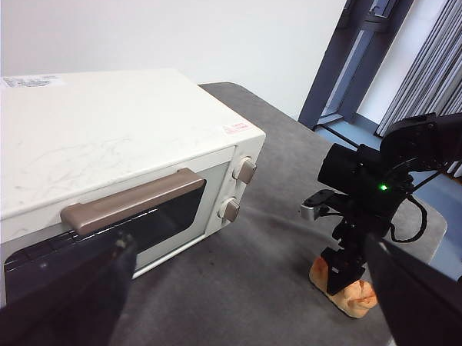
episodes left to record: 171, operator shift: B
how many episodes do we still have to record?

There are 171 episodes left to record.

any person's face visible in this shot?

No, none visible.

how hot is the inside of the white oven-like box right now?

Can't tell from the photo.

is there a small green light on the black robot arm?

Yes, there is.

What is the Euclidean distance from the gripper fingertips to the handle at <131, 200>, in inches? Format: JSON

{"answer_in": 8.4}

